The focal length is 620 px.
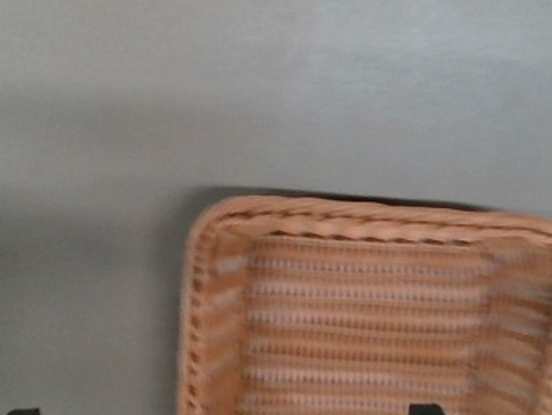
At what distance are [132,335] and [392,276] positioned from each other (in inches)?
7.34

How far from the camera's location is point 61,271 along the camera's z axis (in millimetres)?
425

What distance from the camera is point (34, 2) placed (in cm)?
38.9

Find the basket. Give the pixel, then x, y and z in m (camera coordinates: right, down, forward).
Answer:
[376,382], at (0.073, 0.126, 0.451)

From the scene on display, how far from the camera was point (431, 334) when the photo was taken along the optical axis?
1.448 feet

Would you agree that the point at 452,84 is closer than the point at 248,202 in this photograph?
No

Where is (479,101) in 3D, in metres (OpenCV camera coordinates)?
(0.136, -0.071, 0.413)

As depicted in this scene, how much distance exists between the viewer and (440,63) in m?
0.41

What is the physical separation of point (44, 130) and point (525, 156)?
32.4cm

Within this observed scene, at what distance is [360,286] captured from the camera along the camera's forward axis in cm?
43.1

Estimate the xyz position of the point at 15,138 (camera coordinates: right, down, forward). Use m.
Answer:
(-0.173, -0.046, 0.407)

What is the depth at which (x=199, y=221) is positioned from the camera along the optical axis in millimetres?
372

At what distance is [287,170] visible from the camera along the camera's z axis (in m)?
0.42

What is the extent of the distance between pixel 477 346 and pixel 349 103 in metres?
0.20

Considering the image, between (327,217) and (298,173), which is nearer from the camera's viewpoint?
(327,217)

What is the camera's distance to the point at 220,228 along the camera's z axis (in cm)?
37.2

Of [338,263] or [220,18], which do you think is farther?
[338,263]

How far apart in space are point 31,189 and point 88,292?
0.08 metres
